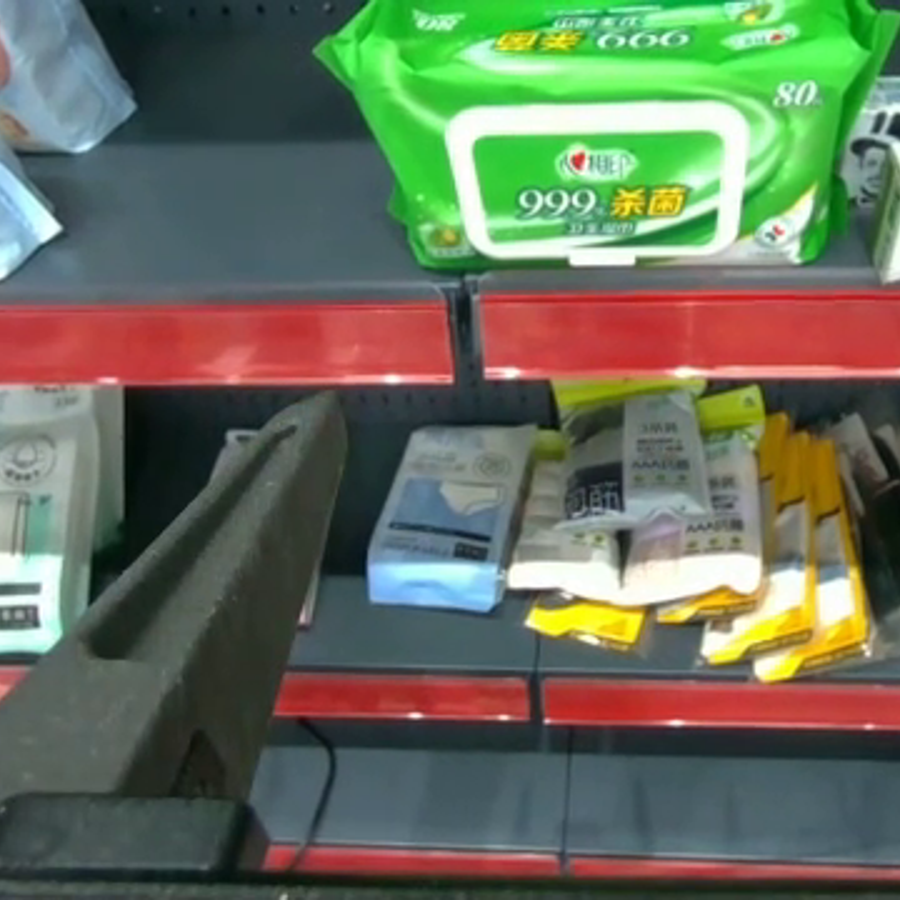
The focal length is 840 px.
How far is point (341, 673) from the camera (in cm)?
73.0
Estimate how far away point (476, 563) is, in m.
0.74
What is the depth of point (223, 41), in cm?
58.1
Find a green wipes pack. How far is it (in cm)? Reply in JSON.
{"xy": [608, 133], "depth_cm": 31.9}
